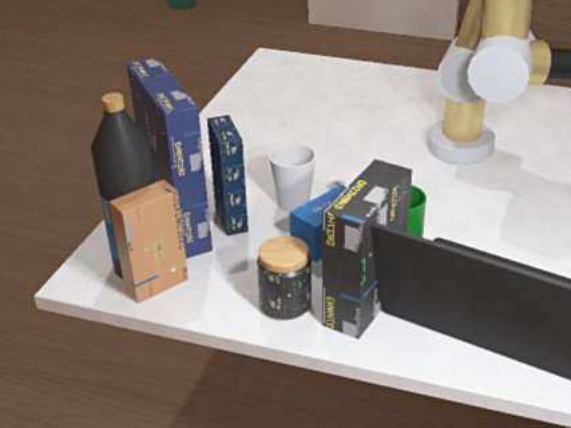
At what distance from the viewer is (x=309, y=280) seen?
1.265 meters

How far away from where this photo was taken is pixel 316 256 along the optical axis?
1394 millimetres

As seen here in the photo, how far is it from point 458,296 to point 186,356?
1.077 metres

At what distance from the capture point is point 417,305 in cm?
122.6

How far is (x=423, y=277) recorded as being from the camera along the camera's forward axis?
1168 mm

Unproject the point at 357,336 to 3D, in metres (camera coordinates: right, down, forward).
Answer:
(0.109, 0.184, 1.240)

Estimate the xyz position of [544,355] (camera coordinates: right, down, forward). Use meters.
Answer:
(0.365, 0.199, 1.148)

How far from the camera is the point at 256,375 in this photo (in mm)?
2023

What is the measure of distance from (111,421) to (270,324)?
0.803m

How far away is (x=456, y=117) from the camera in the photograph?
63.95 inches

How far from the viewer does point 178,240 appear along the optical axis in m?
1.320

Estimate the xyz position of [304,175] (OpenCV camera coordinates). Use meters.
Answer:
(0.034, -0.067, 1.476)

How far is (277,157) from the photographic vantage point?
1.522 metres

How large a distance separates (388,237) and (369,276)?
0.087 metres

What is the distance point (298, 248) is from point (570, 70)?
0.594 metres

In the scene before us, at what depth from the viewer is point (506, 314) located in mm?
1129
